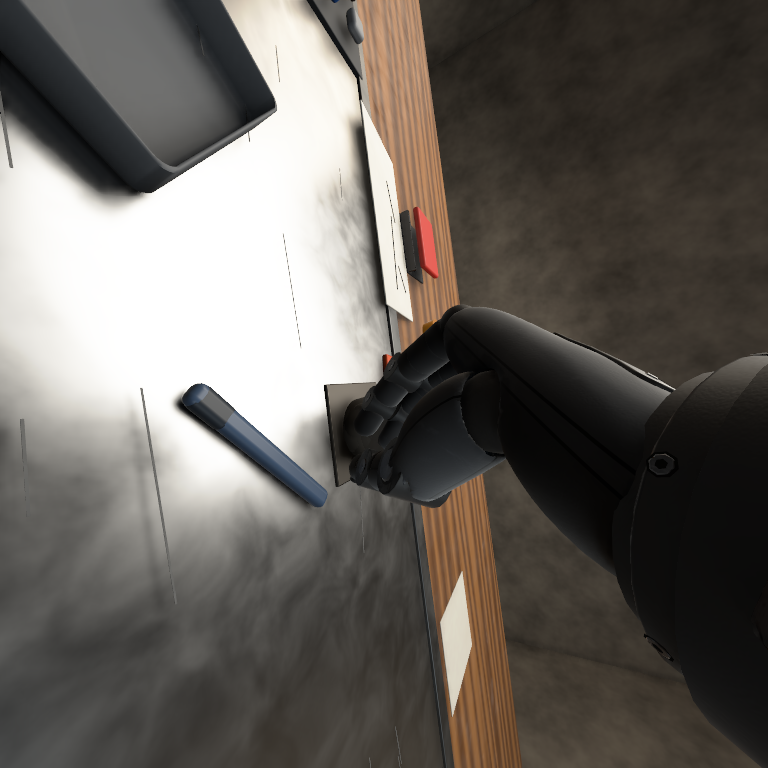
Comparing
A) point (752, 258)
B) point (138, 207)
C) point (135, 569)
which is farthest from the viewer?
point (752, 258)

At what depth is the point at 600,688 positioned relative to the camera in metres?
1.83

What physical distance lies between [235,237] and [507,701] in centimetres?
131.9

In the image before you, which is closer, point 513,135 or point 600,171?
point 600,171

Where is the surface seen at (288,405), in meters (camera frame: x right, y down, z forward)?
(-0.087, 0.020, 0.280)

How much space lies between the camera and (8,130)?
0.478 ft

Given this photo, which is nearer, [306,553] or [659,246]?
[306,553]

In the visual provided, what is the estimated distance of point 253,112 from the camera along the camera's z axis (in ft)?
0.90

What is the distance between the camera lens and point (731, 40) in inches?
64.44

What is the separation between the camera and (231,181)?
0.26m

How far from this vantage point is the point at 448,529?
63.4cm

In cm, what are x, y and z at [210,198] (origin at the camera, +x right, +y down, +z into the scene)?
(-13.4, -14.3, 23.6)

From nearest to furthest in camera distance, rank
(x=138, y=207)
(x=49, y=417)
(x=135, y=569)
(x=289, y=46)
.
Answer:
(x=49, y=417), (x=135, y=569), (x=138, y=207), (x=289, y=46)

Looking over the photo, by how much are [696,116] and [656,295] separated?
38.78 inches

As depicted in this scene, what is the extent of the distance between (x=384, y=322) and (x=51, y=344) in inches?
14.76

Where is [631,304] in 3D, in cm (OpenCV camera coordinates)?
(150.9, -48.5, 186.4)

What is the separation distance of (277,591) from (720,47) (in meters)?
3.10

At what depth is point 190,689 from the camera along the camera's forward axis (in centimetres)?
18.3

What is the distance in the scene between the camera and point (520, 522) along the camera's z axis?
2.19 metres

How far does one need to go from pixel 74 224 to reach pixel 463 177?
8.900 ft

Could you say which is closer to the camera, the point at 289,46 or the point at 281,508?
the point at 281,508

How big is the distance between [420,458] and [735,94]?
2886mm

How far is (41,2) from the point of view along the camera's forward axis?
0.525 ft
